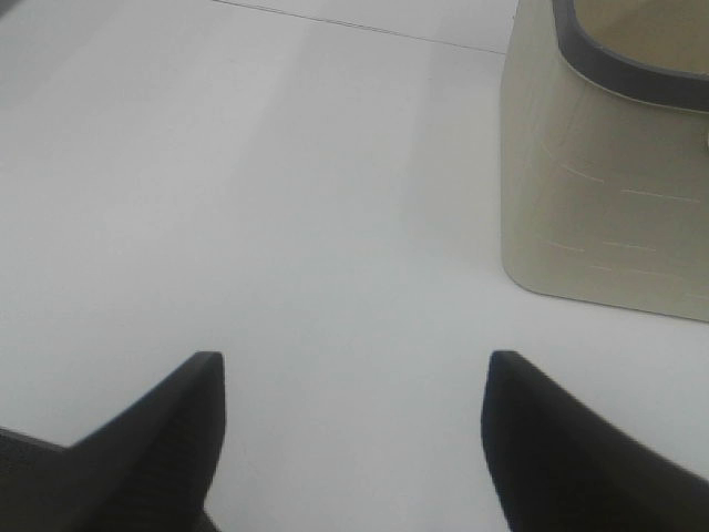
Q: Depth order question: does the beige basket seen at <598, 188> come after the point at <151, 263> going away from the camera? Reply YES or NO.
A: NO
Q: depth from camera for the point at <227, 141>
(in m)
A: 0.531 metres
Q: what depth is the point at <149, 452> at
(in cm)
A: 7.9 centimetres
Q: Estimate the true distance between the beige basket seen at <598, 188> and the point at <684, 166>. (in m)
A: 0.045 metres
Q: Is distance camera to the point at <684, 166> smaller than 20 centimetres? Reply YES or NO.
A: NO
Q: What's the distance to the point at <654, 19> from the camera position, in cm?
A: 57.2 centimetres
